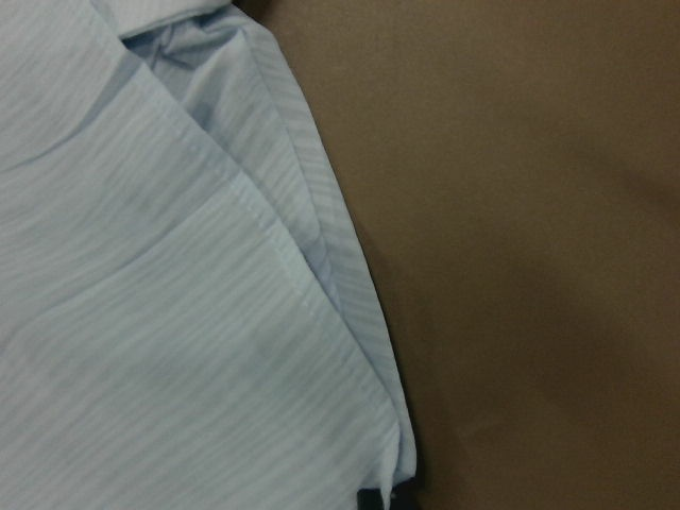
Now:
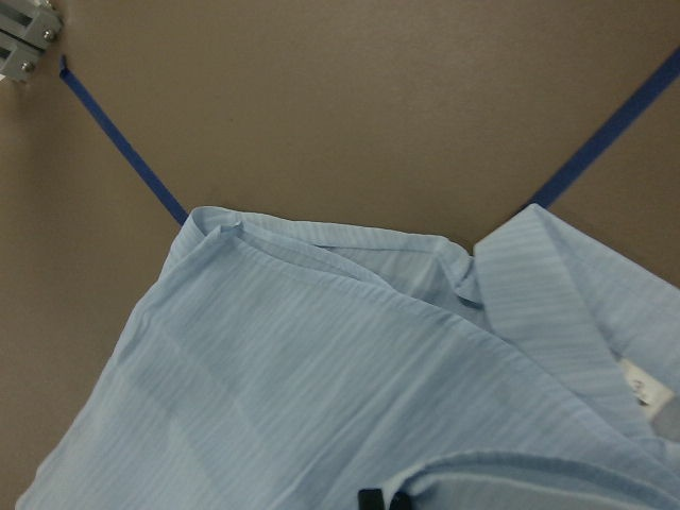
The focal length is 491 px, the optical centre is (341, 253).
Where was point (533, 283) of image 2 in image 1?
out of view
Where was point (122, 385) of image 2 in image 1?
out of view
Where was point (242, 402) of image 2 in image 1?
out of view
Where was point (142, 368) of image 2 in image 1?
out of view
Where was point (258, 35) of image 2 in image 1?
out of view
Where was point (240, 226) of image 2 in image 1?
out of view
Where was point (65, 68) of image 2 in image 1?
out of view
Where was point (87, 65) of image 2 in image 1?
out of view
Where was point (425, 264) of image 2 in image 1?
out of view
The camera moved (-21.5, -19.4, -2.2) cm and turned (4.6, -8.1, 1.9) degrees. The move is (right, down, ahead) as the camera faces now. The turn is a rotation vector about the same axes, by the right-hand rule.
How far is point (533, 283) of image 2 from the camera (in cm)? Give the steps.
In image 1: out of view, so can't triangulate
Depth ≈ 24.3 cm
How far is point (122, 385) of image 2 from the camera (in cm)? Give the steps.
In image 1: out of view, so can't triangulate
Depth ≈ 35.0 cm
